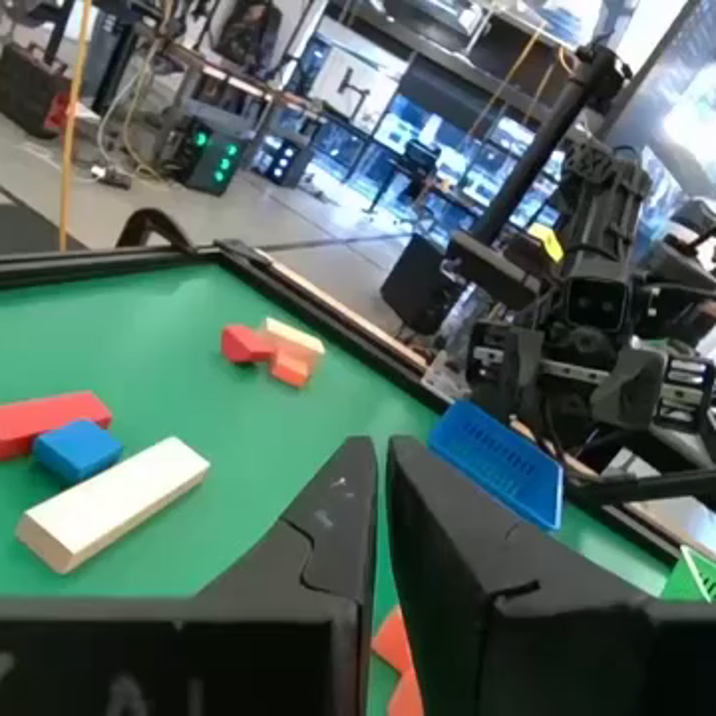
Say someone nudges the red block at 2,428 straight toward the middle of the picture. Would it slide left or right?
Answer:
right
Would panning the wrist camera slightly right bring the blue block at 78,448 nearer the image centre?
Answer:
no
